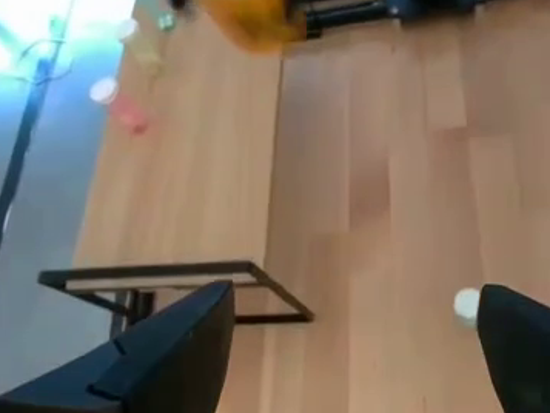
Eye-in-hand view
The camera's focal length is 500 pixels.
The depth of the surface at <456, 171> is 55.6 centimeters.
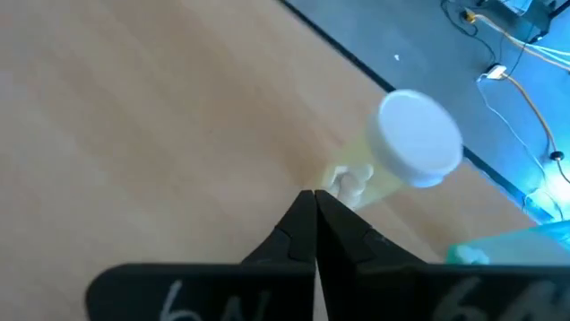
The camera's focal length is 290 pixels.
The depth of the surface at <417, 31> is 206.9 centimeters.
